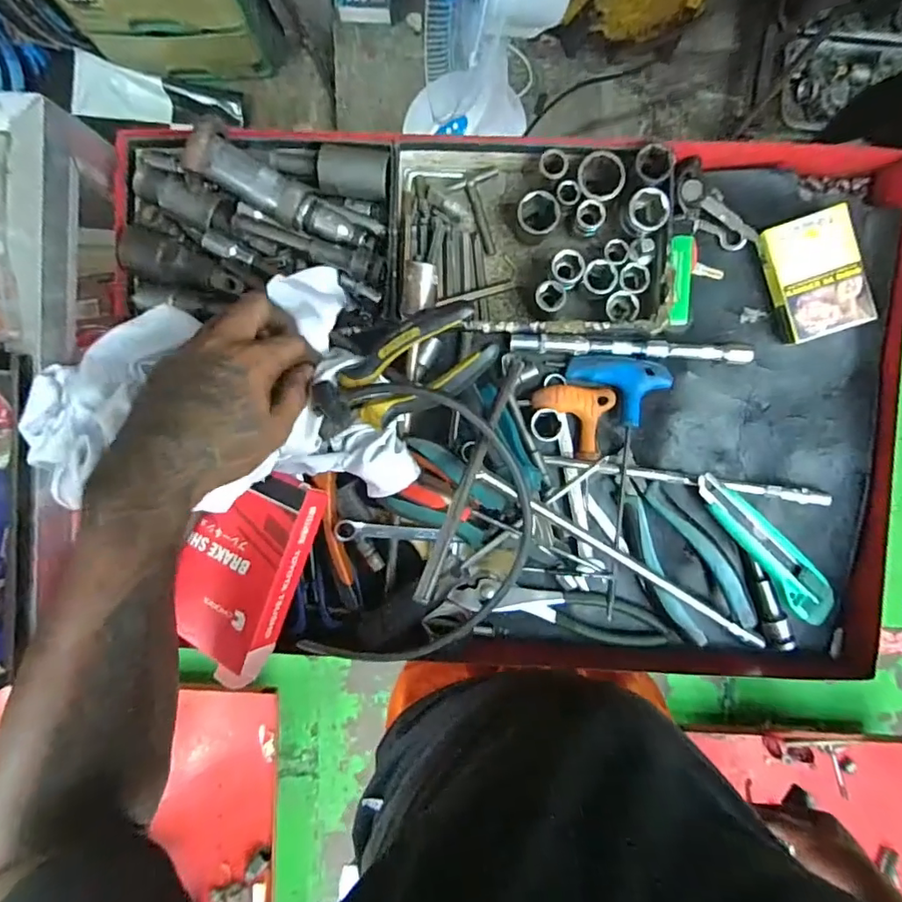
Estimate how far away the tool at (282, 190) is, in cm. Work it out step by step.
Opposite edges: (189, 138), (364, 245)
Real span parallel to the image plane ≈ 15.5 cm
Span in the image = √((364 - 189)² + (245 - 138)²) = 205 px
Focal length ≈ 530 px
Depth = focal length · real span / span in the image = 530 · 15.5 / 205 = 40.1 cm
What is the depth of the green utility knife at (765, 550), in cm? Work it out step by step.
Opposite edges: (705, 473), (824, 622)
Real span parallel to the image plane ≈ 15.2 cm
Span in the image = √((824 - 705)² + (622 - 473)²) = 191 px
Depth = focal length · real span / span in the image = 530 · 15.2 / 191 = 42.2 cm
